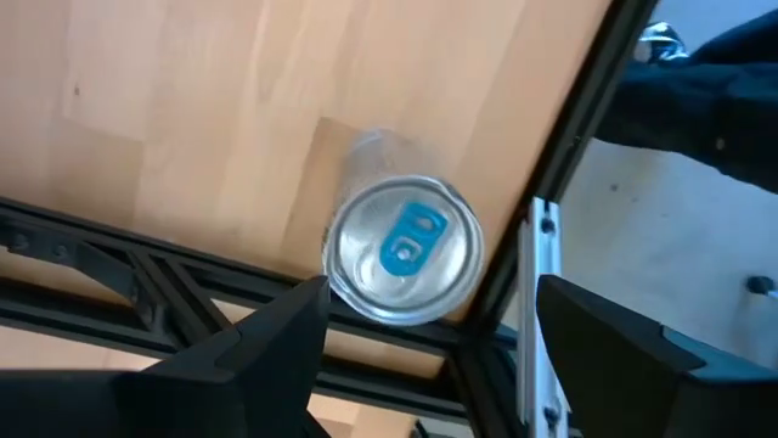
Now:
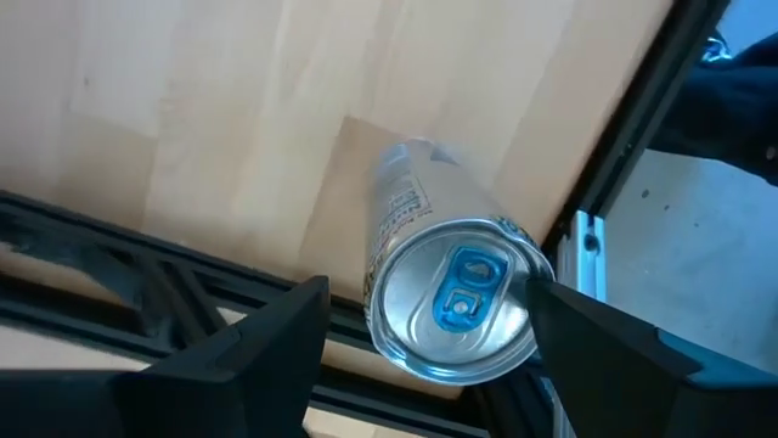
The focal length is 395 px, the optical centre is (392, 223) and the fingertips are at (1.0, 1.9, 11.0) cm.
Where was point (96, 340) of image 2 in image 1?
[95, 335]
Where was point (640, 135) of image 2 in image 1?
[585, 127]
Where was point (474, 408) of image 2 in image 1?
[451, 383]
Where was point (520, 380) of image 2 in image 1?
[489, 352]
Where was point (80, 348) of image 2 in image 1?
[80, 344]
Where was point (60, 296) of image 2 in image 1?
[55, 294]
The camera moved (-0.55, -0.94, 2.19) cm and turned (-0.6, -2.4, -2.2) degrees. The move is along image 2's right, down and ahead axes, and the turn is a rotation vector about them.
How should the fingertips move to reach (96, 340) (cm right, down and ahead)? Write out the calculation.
In image 1: (95, 335)
Lens distortion: small
Without the rotation = (95, 335) rotated by (0.6, 2.4, 2.2) degrees = (117, 316)
Shift in y = 316 - 340 = -24 px
Pixels from centre = 316 - 223 = 93 px
Depth = (focal length * move down - pixels from centre * move ahead) / shift = (395 * (-0.94) - 93 * 2.19) / (-24) = (-371.3 - 203.67) / (-24) = -574.97 / (-24) = 24.0 cm
Right of the camera ~ -18.3 cm
Down from the camera ~ 7.2 cm
Offset = (right, down, depth) - fingertips = (-18.3, 7.2, 24.0) - (1.0, 1.9, 11.0) = (-19.3, 5.3, 13.0) cm
Would the fingertips close on that exact spot? no
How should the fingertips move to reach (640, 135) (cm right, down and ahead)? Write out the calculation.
In image 1: (585, 127)
Lens distortion: small
Without the rotation = (585, 127) rotated by (0.6, 2.4, 2.2) degrees = (610, 128)
Shift in x = 610 - 640 = -30 px
Pixels from centre = 610 - 392 = 218 px
Depth = (focal length * move right - pixels from centre * move ahead) / shift = (395 * (-0.55) - 218 * 2.19) / (-30) = (-217.25 - 477.42) / (-30) = -694.67 / (-30) = 23.2 cm
Right of the camera ~ 14.8 cm
Down from the camera ~ -5.2 cm
Offset = (right, down, depth) - fingertips = (14.8, -5.2, 23.2) - (1.0, 1.9, 11.0) = (13.8, -7.1, 12.2) cm
Would the fingertips close on that exact spot? no
